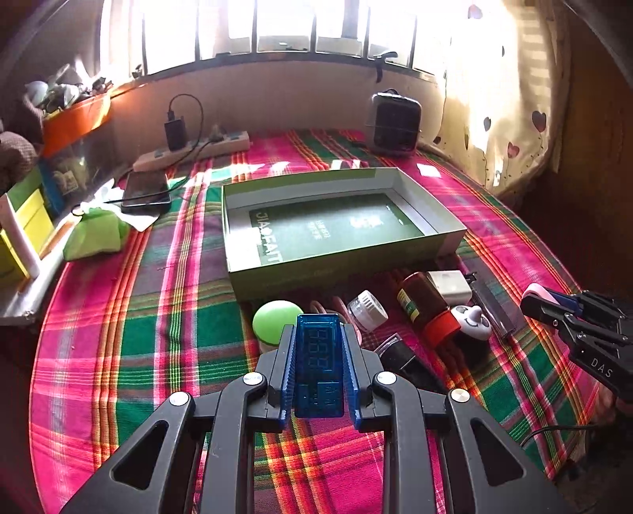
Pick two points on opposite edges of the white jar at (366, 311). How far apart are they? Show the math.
Actual span ≈ 2.7 cm
Edges: (355, 297), (378, 326)
Span in the image = √((378 − 355)² + (326 − 297)²) = 37 px
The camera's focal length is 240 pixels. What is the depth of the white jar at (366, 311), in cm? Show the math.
Depth = focal length × actual span ÷ span in the image = 240 × 2.7 ÷ 37 = 17.5 cm
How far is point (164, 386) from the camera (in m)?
0.137
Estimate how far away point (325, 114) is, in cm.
54.3
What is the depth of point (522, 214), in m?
0.586
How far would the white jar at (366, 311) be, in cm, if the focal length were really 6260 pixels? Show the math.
Depth = focal length × actual span ÷ span in the image = 6260 × 2.7 ÷ 37 = 456.8 cm
